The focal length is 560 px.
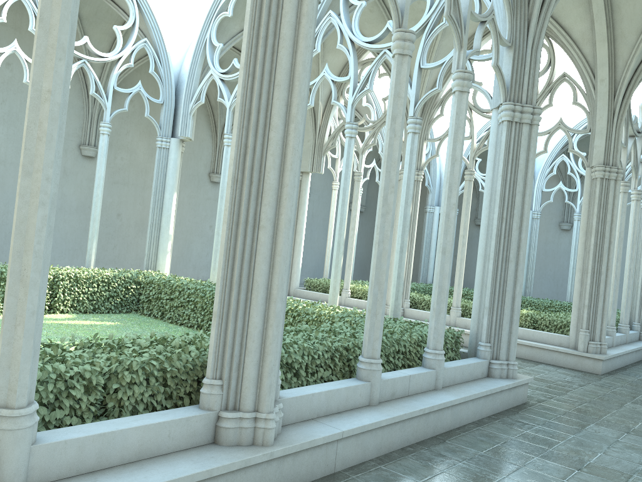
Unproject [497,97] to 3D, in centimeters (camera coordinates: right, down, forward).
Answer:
(248, -201, 781)

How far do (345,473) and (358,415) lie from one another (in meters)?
0.57

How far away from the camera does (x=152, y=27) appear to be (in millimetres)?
12724

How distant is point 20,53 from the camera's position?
35.1 ft

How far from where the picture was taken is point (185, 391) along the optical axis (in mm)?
4422

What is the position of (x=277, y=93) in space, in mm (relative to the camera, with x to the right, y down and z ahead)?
(-319, -1078, 4075)

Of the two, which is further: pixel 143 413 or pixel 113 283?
pixel 113 283

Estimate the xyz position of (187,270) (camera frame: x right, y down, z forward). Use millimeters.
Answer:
(-4542, 994, 18954)

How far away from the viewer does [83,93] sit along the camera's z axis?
51.9 feet

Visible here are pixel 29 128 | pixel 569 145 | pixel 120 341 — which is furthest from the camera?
pixel 569 145

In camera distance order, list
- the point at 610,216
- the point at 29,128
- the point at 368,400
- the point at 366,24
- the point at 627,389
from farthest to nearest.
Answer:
the point at 366,24
the point at 610,216
the point at 627,389
the point at 368,400
the point at 29,128

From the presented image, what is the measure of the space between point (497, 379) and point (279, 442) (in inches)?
165

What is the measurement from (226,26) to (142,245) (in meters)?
7.73

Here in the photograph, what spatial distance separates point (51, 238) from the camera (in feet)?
10.2

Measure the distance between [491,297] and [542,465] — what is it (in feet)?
8.57

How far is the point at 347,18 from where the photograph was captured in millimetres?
9936

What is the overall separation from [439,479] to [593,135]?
29.8ft

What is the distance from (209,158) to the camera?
19.3 metres

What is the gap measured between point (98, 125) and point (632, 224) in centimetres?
1454

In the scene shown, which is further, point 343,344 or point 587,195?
point 587,195

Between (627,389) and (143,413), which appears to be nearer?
(143,413)

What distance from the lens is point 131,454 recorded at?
137 inches

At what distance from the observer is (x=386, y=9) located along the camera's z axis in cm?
1294
